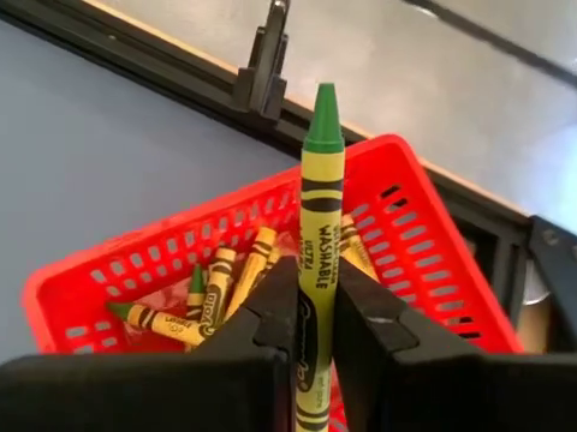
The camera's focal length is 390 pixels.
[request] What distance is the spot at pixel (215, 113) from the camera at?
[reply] approx. 8.2 in
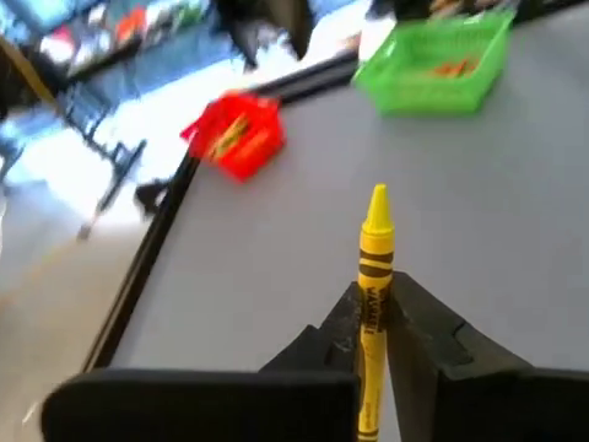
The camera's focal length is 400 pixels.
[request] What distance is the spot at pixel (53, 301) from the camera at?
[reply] approx. 88.9 in
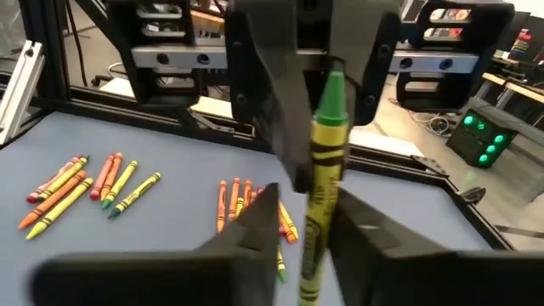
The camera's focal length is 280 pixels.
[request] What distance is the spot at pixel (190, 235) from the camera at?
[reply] approx. 12.3 in
